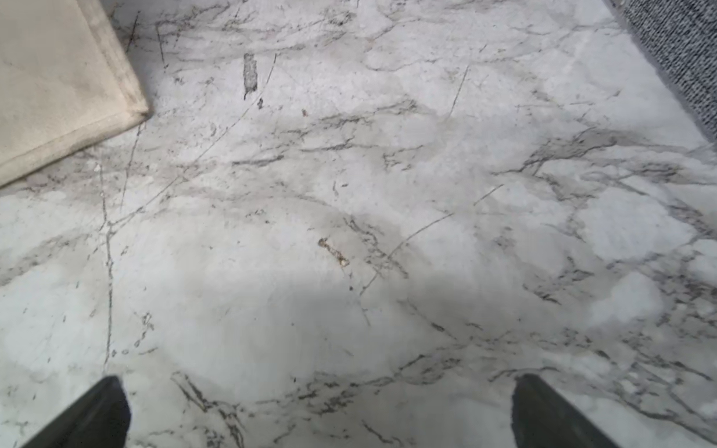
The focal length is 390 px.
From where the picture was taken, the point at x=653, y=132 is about 266 millimetres away.
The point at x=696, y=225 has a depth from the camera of 223 millimetres.
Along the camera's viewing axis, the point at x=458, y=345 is 178 millimetres out.
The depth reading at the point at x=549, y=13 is 339 millimetres.
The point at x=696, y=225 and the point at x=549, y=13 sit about 205 millimetres from each other.
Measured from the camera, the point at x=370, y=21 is 317 millimetres away.
